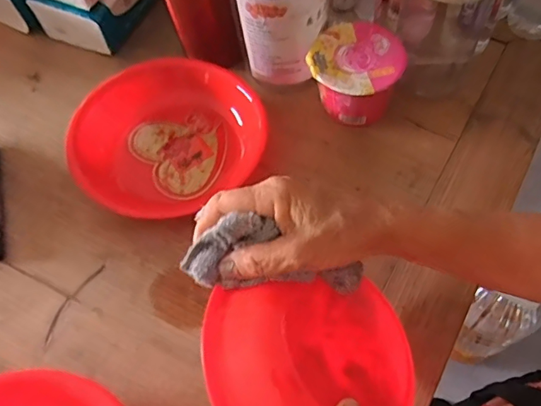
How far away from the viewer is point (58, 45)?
625mm

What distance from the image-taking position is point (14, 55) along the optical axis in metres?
0.63

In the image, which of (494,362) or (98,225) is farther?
(494,362)

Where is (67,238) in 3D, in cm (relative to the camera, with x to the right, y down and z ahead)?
(-19.1, 3.7, 50.1)

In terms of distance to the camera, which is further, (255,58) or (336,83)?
(255,58)

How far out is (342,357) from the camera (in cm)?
31.5

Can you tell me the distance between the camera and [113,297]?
465 mm

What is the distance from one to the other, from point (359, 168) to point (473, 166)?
12.2 centimetres

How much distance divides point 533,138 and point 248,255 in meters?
0.38

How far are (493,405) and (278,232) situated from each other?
287 millimetres

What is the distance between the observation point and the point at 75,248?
495 mm

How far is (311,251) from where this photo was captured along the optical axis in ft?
0.97

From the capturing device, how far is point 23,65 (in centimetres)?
61.7

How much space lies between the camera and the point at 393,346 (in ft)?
1.15

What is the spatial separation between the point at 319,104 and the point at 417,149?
0.12 m

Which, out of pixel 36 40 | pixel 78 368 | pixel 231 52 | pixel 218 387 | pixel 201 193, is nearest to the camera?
pixel 218 387

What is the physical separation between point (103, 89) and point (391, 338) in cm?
37.1

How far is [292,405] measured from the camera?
0.28 metres

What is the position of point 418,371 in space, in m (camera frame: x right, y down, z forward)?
(0.134, 0.151, 0.395)

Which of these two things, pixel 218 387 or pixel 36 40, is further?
pixel 36 40

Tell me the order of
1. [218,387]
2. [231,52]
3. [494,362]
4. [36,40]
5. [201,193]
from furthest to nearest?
[494,362]
[36,40]
[231,52]
[201,193]
[218,387]

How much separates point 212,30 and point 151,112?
111 millimetres

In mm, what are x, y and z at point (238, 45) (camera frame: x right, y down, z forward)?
(-30, -173, 553)
